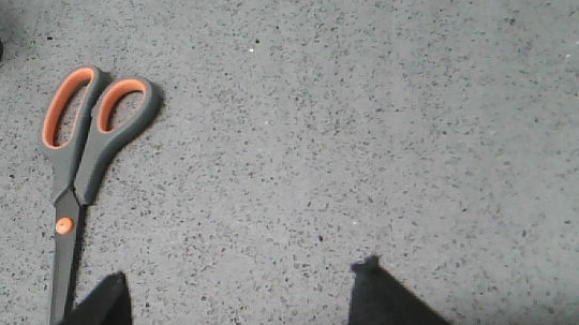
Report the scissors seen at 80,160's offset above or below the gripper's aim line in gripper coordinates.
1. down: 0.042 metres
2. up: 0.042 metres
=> 1. down: 0.042 metres
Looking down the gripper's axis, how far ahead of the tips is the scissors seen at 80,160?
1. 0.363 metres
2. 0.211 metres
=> 2. 0.211 metres
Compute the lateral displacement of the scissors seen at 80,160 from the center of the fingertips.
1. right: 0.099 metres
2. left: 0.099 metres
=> 2. left: 0.099 metres
